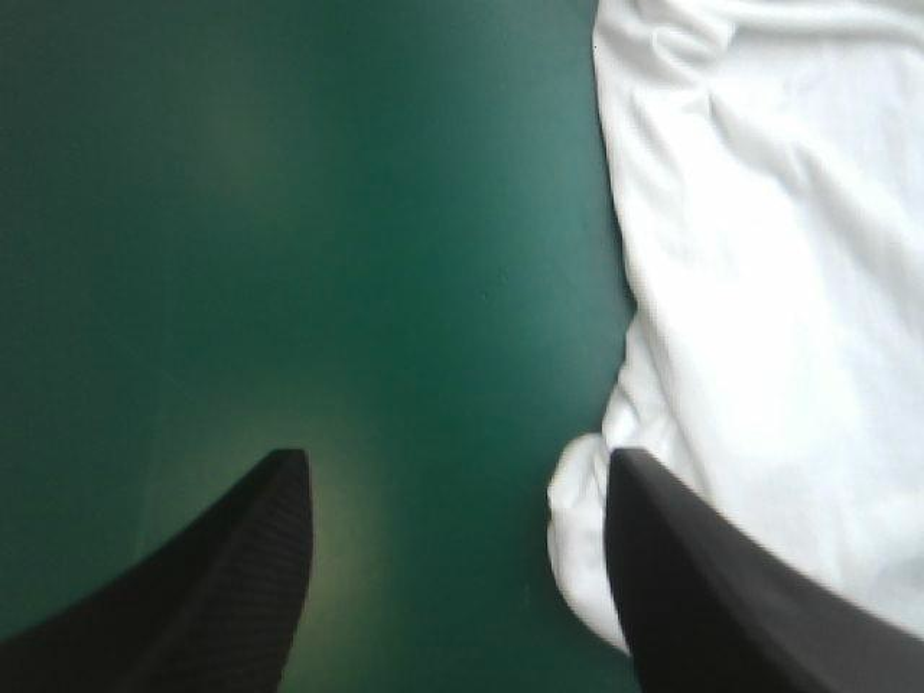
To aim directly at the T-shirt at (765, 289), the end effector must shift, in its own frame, down.
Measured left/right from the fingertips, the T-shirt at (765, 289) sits 5.3 inches right.
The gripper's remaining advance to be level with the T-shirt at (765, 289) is 7.7 inches.
